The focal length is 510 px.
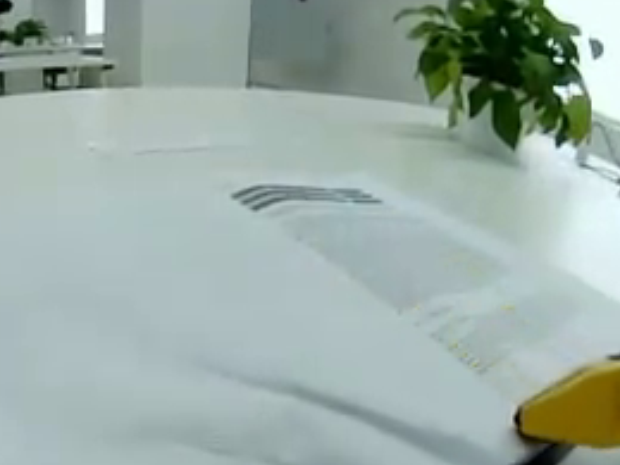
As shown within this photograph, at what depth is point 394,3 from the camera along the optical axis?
2.855 m

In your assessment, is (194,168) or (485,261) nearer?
(485,261)

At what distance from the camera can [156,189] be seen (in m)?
0.349

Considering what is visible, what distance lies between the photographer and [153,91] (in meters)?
0.993

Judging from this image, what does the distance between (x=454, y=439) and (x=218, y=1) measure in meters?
3.054

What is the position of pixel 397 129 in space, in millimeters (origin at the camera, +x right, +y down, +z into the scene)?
(165, -184, 895)

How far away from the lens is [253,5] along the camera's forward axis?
3569 millimetres

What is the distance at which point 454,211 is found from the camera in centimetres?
45.3

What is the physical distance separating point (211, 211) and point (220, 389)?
17.3 cm

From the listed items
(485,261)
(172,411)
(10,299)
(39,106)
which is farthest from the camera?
(39,106)

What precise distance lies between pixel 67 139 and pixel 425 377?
1.563ft

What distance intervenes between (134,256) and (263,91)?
98.7 centimetres

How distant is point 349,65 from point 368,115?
229.6cm

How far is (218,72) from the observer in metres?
2.965

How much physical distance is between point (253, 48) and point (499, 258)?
3.676 m

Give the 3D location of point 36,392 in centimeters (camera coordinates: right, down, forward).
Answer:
(-9.1, 5.4, 14.6)

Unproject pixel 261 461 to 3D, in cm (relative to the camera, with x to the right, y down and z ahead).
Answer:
(-1.2, 6.8, 13.9)

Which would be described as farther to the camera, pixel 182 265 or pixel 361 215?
pixel 361 215

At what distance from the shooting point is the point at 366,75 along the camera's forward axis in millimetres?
3091

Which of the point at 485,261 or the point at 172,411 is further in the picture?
the point at 485,261

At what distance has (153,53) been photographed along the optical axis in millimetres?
2631

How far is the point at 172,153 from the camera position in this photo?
486mm

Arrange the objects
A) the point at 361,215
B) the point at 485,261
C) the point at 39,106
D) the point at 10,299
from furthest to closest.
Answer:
the point at 39,106 > the point at 361,215 > the point at 485,261 > the point at 10,299
